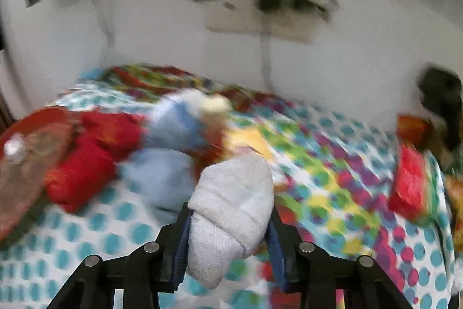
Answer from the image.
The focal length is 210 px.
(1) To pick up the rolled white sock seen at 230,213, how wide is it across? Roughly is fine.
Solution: 4 cm.
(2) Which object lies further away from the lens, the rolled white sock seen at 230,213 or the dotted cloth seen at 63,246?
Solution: The dotted cloth.
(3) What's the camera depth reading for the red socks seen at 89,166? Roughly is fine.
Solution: 19 cm.
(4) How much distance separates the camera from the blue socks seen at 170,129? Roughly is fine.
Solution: 22 cm.
